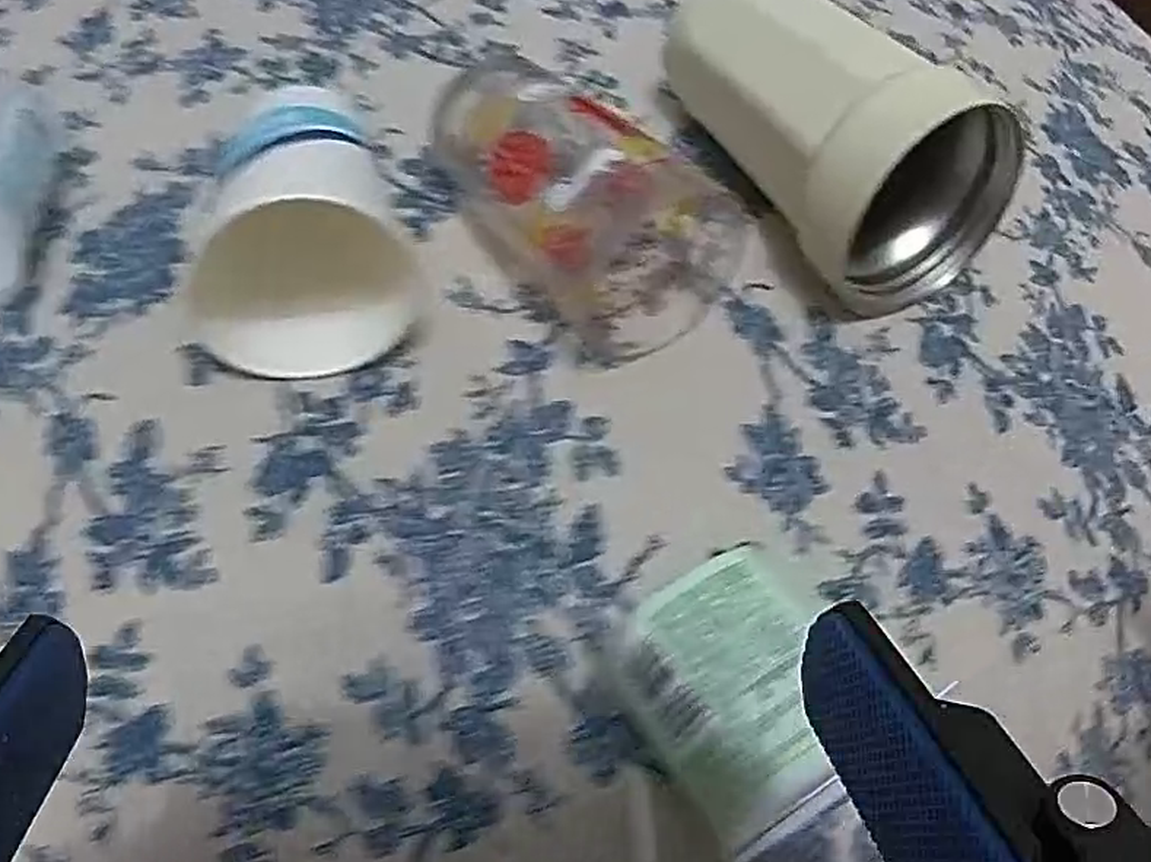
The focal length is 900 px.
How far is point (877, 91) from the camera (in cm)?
25.4
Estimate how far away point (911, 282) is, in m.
0.305
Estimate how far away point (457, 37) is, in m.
0.409
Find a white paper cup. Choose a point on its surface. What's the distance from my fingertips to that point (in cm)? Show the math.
Where the fingertips would meet: at (445, 598), depth ≈ 13.1 cm
White paper cup: at (305, 286), depth ≈ 26.6 cm
Ahead = object depth - fingertip depth = 26.6 - 13.1 = 13.5 cm
Right of the fingertips ≈ -4.2 cm
Down from the fingertips ≈ -5.8 cm
Distance = √(ahead² + right² + down²) = √(13.5² + (-4.2)² + (-5.8)²) = 15.3 cm
